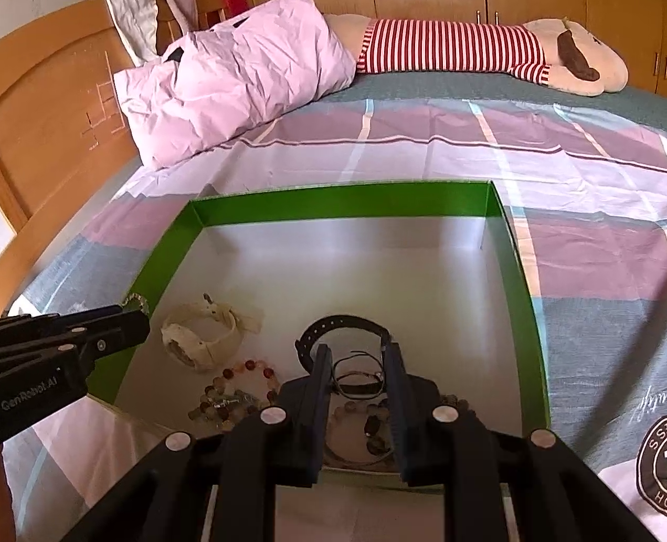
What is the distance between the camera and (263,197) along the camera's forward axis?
0.27m

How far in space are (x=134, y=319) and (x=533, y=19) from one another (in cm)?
126.7

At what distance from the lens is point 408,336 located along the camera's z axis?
22.6 centimetres

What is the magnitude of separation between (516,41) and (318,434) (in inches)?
38.81

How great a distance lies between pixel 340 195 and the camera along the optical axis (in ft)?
0.84

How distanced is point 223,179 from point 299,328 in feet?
1.01

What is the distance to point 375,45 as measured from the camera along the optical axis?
2.376 ft

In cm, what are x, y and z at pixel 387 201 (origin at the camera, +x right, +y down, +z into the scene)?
(4.2, -5.5, 25.0)

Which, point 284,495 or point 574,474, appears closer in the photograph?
point 574,474

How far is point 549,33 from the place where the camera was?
554 millimetres

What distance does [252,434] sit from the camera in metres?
0.07

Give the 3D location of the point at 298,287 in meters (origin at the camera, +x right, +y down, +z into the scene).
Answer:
(-0.031, 0.014, 0.280)

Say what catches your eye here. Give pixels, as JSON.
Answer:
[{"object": "thin dark cord bracelet", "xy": [358, 379]}, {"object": "cream-coloured wristwatch", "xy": [200, 337]}]

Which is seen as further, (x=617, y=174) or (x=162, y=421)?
(x=617, y=174)

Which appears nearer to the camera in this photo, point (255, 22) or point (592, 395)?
point (592, 395)

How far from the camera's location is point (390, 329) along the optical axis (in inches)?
9.16

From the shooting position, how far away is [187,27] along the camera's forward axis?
0.62 meters

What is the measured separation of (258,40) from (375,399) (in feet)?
2.39
